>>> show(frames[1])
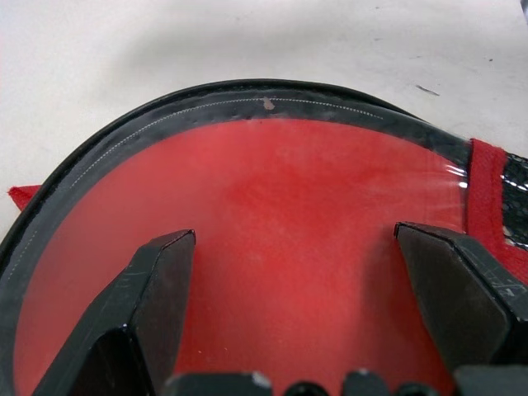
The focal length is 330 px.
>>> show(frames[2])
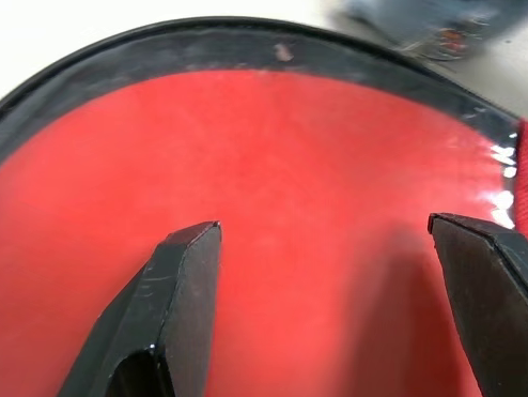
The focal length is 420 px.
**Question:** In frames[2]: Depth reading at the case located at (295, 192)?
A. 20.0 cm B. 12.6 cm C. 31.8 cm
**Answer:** B

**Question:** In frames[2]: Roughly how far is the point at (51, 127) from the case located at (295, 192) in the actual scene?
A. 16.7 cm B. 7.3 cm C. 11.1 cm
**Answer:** B

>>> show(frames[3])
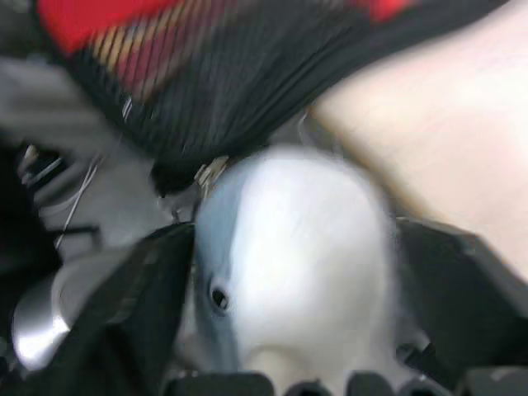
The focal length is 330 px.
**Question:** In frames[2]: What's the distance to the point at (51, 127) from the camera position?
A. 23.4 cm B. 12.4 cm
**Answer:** B

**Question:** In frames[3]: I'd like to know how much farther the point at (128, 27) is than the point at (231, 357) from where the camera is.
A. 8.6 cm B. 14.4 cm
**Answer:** A

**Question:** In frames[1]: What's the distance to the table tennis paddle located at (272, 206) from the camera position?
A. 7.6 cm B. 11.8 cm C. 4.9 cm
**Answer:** B

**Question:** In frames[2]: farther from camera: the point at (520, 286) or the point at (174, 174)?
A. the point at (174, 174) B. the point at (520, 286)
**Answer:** A

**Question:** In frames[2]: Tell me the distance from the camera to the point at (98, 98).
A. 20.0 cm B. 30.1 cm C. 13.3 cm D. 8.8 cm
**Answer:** C

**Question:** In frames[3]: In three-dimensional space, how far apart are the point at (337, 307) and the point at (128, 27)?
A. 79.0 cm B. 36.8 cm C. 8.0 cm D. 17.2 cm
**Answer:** D

